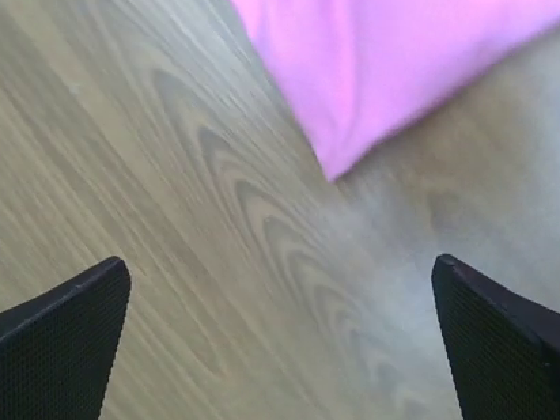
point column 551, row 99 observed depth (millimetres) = 197
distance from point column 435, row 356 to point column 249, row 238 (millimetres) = 101
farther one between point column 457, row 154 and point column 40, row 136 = point column 40, row 136
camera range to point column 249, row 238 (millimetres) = 254
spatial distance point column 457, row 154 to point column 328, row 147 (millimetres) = 52
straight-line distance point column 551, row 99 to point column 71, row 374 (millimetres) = 185
